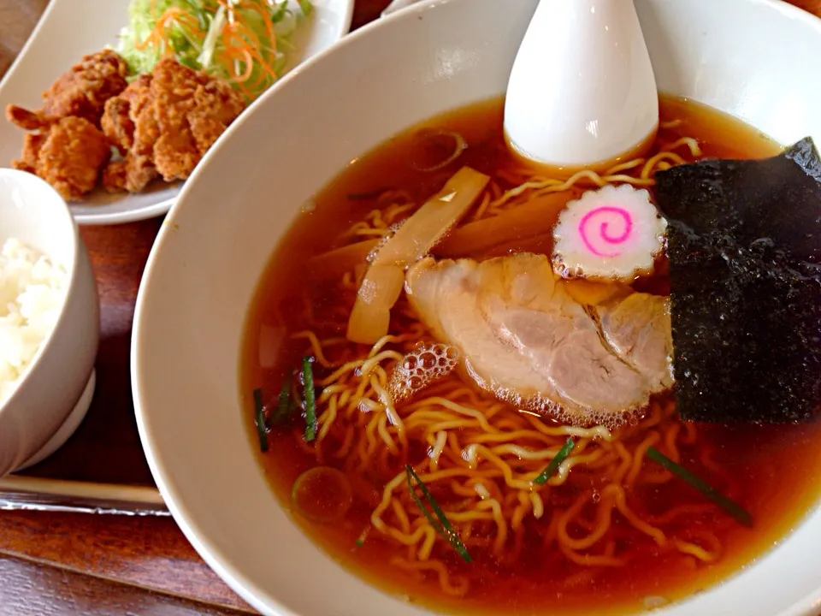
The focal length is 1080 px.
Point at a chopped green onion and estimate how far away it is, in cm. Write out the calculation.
Position in the image: (701, 487)
Edges: (647, 448), (752, 522)
Apparent size = √((752 − 647)² + (522 − 448)²) = 128 px
Real size ≈ 3.4 cm
Distance = focal length × real size ÷ apparent size = 1080 × 3.4 ÷ 128 = 28.7 cm
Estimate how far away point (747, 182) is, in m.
0.329
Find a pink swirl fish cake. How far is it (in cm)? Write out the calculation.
Position in the image: (608, 235)
Edges: (553, 252), (663, 218)
Apparent size = √((663 − 553)² + (252 − 218)²) = 115 px
Real size ≈ 3.5 cm
Distance = focal length × real size ÷ apparent size = 1080 × 3.5 ÷ 115 = 32.9 cm
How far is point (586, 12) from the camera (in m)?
0.326
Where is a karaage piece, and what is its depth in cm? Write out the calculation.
Position in the image: (167, 123)
Edges: (103, 176), (221, 80)
Apparent size = √((221 − 103)² + (176 − 80)²) = 152 px
Real size ≈ 5.4 cm
Distance = focal length × real size ÷ apparent size = 1080 × 5.4 ÷ 152 = 38.4 cm
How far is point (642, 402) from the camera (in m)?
0.295
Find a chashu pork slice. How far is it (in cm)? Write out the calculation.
Position in the image: (544, 335)
Edges: (405, 287), (670, 384)
Apparent size = √((670 − 405)² + (384 − 287)²) = 282 px
Real size ≈ 8.0 cm
Distance = focal length × real size ÷ apparent size = 1080 × 8.0 ÷ 282 = 30.6 cm
